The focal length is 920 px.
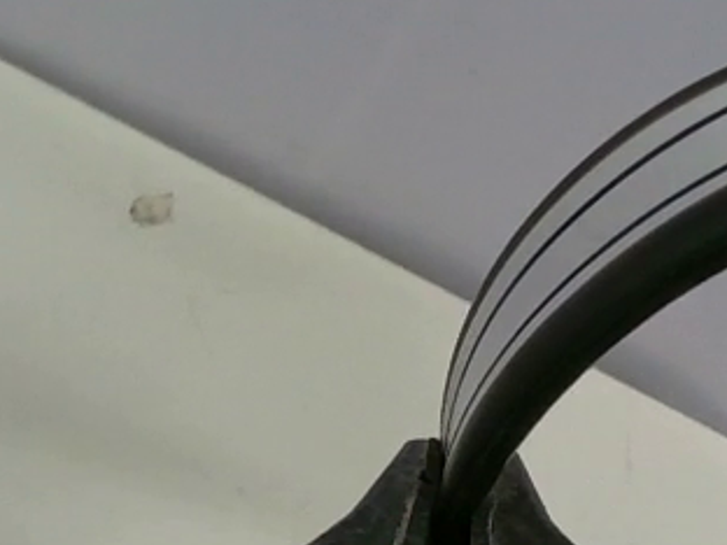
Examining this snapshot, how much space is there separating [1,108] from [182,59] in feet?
0.36

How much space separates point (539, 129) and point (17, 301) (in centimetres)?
31.3

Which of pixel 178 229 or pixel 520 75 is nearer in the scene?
pixel 520 75

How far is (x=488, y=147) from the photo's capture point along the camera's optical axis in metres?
0.58

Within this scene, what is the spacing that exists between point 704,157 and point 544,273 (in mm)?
25

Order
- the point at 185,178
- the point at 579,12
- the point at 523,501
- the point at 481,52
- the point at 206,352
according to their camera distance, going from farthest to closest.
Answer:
the point at 185,178 > the point at 206,352 > the point at 481,52 > the point at 579,12 > the point at 523,501

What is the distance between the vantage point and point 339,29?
21.21 inches

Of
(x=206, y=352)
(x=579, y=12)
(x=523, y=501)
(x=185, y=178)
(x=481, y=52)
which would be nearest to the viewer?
(x=523, y=501)

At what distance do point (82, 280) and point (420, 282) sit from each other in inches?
8.68

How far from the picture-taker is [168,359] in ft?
1.82

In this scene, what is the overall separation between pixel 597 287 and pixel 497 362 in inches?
0.71

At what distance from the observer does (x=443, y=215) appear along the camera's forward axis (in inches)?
25.03

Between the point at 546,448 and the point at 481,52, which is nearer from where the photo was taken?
the point at 481,52

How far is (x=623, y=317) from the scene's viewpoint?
0.10 metres

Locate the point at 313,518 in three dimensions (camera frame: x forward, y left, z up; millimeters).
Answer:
(539, 29, -145)

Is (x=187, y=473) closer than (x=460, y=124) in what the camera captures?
Yes

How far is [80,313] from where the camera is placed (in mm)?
547

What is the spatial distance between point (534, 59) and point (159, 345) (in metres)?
0.27

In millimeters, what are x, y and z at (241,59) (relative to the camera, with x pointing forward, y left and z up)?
(580, 71, 127)

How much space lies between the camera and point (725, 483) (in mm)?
670

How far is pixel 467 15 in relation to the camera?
19.86 inches

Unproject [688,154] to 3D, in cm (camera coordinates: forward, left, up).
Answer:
(10.9, -3.9, 1.4)

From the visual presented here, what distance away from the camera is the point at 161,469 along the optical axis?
521 mm
